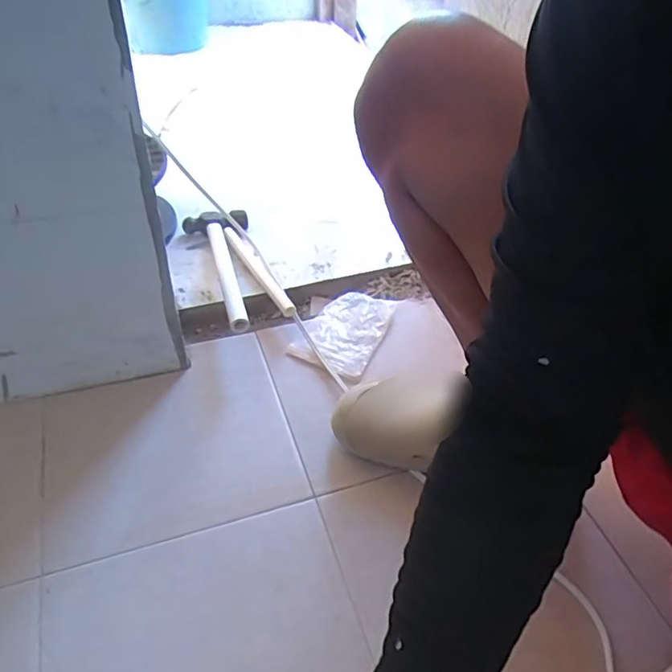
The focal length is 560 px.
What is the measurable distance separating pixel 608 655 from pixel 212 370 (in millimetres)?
549

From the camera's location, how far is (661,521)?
1.444 feet

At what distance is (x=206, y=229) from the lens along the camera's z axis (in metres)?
0.894

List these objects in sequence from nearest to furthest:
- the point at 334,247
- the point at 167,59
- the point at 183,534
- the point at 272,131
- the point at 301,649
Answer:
the point at 301,649, the point at 183,534, the point at 167,59, the point at 272,131, the point at 334,247

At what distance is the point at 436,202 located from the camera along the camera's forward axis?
457 millimetres

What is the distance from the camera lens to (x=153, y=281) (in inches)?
26.03

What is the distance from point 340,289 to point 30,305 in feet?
1.386

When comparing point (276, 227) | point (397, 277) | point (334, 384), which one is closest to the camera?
point (334, 384)

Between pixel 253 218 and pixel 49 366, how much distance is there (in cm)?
90.5

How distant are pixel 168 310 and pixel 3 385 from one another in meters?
0.216

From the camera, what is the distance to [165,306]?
0.684m

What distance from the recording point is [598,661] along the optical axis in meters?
0.537

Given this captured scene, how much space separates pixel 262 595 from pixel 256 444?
180 millimetres

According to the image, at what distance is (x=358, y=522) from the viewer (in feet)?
2.037

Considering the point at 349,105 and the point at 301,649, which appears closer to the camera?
the point at 301,649

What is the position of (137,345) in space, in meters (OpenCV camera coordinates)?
(-0.249, 0.012, 0.706)

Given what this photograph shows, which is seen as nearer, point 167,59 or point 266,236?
point 167,59

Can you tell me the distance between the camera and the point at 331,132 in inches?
62.63

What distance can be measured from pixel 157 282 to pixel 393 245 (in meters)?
1.274

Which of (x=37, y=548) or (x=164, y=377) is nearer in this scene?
(x=37, y=548)

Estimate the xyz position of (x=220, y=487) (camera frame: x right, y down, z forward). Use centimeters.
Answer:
(-13.3, 17.4, 64.9)

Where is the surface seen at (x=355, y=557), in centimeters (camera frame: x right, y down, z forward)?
(2.1, 23.3, 59.5)

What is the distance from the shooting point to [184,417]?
713 millimetres
